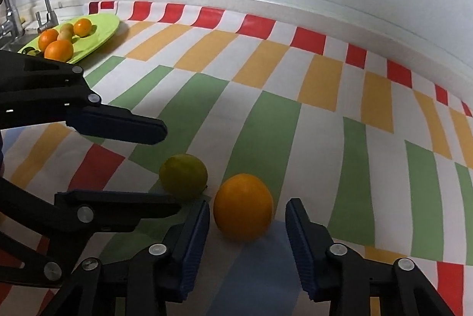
Input: What's farther from the viewpoint: the large orange near (242, 202) or the plate near (106, 23)?
Output: the plate
Input: Could you tell me whether the large orange near (242, 202) would fit into a gap 3 in wide?
Output: yes
Input: Could you estimate how far the green fruit near (183, 174) is from the camera?
Output: 5.0 in
